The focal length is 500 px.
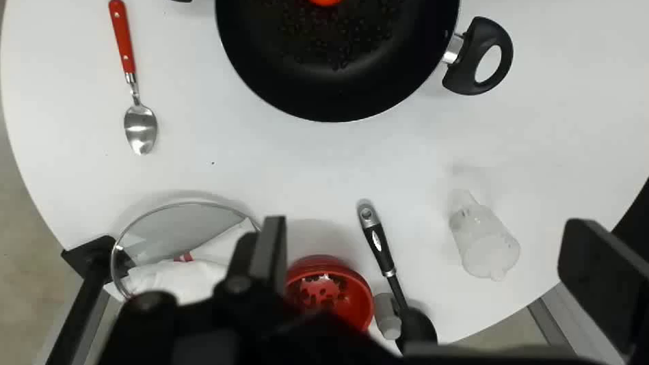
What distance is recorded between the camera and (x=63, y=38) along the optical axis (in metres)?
0.594

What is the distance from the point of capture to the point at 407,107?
25.39 inches

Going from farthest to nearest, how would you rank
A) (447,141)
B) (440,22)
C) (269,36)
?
(447,141), (269,36), (440,22)

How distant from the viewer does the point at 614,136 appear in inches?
26.46

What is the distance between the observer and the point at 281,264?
0.131 m

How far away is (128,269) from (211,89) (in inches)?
12.66

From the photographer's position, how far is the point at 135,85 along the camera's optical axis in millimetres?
623

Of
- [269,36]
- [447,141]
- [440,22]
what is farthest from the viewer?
[447,141]

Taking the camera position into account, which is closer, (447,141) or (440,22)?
(440,22)

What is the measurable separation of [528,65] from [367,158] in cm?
23.2

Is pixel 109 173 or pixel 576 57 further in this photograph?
pixel 109 173

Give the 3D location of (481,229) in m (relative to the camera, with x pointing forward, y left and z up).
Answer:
(0.645, -0.202, -0.060)

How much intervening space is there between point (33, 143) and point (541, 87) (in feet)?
2.183

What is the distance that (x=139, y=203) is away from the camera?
2.354 ft

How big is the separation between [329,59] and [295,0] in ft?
0.261

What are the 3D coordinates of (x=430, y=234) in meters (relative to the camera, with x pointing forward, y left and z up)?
(0.753, -0.159, -0.079)

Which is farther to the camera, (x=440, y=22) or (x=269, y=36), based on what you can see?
(x=269, y=36)

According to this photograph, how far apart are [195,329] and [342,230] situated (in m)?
0.643

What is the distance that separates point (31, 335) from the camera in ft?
5.929

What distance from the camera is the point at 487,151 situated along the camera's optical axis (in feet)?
2.231

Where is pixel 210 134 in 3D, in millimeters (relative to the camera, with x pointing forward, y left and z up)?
(665, 150, 63)

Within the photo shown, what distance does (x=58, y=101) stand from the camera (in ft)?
2.089

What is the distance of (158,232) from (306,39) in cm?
35.4
